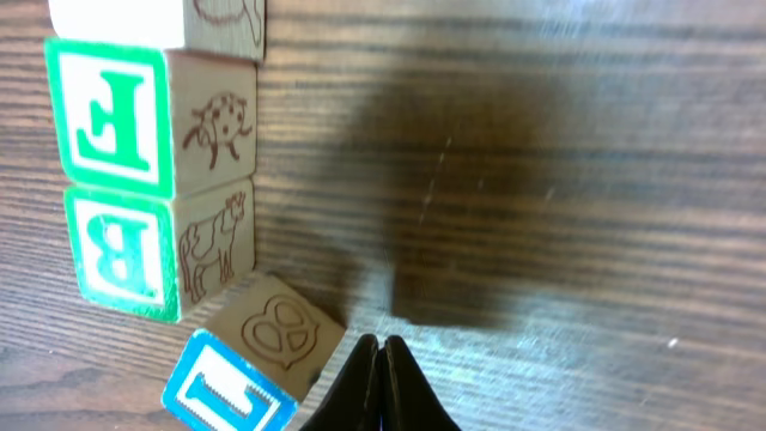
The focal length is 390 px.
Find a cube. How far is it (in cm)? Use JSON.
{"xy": [156, 107], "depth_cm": 7.4}
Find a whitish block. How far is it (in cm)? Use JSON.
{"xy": [211, 25], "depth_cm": 7.6}
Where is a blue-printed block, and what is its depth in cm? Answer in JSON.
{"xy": [222, 396], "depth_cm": 9.2}
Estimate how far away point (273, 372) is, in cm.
8.9
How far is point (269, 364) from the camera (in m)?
0.090
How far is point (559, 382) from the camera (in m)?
0.100
